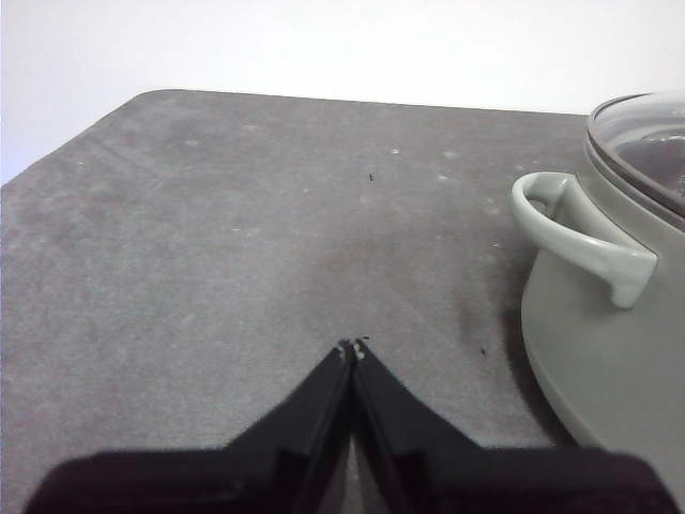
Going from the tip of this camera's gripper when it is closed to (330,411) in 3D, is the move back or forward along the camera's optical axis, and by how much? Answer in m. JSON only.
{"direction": "back", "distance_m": 0.042}

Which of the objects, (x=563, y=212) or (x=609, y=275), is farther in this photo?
(x=563, y=212)

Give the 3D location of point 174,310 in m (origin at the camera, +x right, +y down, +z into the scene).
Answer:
(-0.115, 0.034, 0.320)

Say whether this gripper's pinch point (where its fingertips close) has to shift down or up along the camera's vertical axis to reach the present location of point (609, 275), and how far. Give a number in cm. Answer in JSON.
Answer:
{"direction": "up", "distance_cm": 2.0}

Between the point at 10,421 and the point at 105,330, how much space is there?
0.071 meters

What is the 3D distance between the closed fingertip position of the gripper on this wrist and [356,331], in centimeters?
18.1

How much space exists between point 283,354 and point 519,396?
13.8cm

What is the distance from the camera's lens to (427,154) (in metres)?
0.570

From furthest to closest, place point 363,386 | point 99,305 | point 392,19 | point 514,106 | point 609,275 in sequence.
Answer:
point 514,106, point 392,19, point 99,305, point 609,275, point 363,386

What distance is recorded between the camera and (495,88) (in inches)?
28.53

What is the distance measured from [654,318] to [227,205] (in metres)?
0.354

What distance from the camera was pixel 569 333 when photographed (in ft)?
0.731

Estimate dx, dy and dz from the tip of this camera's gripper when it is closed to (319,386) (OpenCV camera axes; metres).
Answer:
(-0.006, 0.000, -0.032)

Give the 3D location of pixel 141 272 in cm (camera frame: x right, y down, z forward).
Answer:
(-15.1, 1.1, 35.3)

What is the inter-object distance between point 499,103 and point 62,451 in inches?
27.62

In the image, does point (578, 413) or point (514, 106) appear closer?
point (578, 413)

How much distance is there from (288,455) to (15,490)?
0.224 m

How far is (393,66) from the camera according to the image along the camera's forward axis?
711mm

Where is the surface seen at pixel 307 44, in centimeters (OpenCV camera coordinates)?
(-6.1, -30.5, 69.8)

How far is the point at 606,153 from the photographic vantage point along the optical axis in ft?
0.673

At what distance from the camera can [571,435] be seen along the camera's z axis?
0.835 feet

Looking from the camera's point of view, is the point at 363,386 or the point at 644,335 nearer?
the point at 363,386

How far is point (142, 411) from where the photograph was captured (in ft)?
0.833

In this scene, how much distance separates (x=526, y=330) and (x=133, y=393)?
0.217 meters

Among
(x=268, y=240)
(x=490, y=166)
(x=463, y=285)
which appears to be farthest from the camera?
(x=490, y=166)

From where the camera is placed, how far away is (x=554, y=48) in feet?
2.260

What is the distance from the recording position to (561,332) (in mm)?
230
